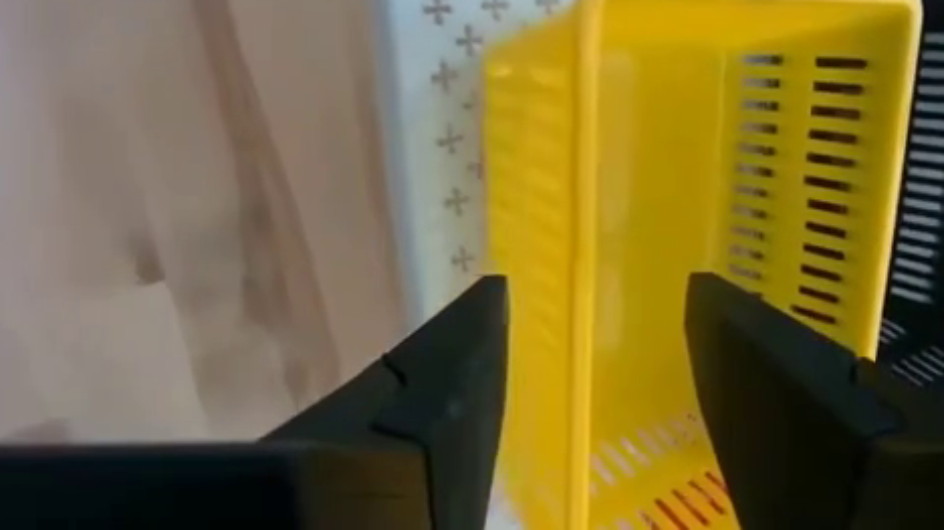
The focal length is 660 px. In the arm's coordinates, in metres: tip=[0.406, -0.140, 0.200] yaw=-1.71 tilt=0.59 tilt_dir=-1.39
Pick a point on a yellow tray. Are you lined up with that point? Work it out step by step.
Yellow tray: at (717, 244)
Spot straight below the gripper: (439, 228)
Offset right in the image ≈ 0.101 m
Offset up in the image ≈ -0.018 m
Image right, in the arm's axes = (cos(yaw), sin(yaw)) = (cos(-1.71), sin(-1.71)) = (-0.139, -0.990)
Image up, in the arm's axes = (-sin(yaw), cos(yaw)) = (0.990, -0.139)
Move = offset right · image right + offset up · image up = 0.101 · (-0.139, -0.990) + (-0.018) · (0.990, -0.139) = (-0.032, -0.097) m
Goal = tip + move = (0.406, -0.140) + (-0.032, -0.097) = (0.374, -0.237) m
Distance to move = √((-0.032)² + (-0.097)²) = 0.102 m
Lined up (within 0.02 m)? 0.102 ≥ 0.02, so no
